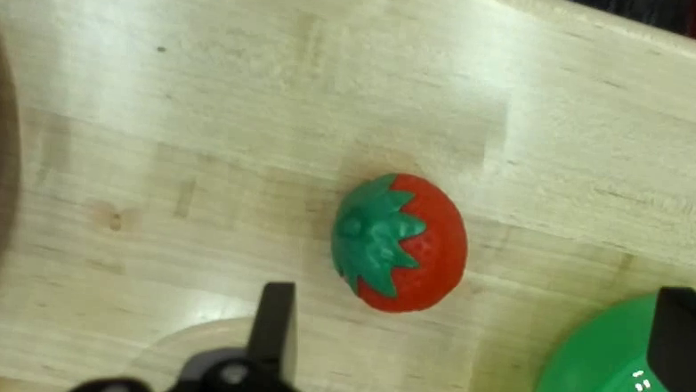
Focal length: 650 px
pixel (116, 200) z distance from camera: 22.4 cm.
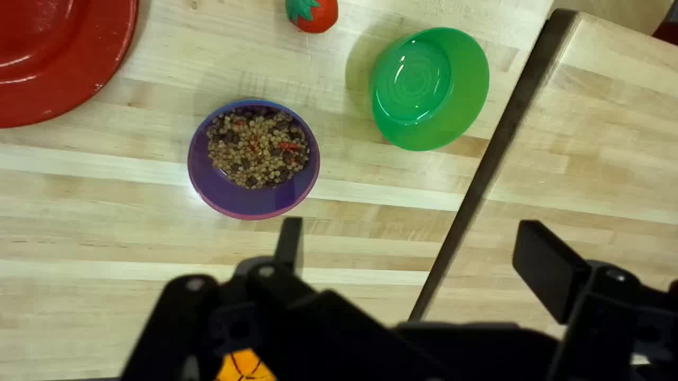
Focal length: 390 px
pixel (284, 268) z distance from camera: 11.6 cm.
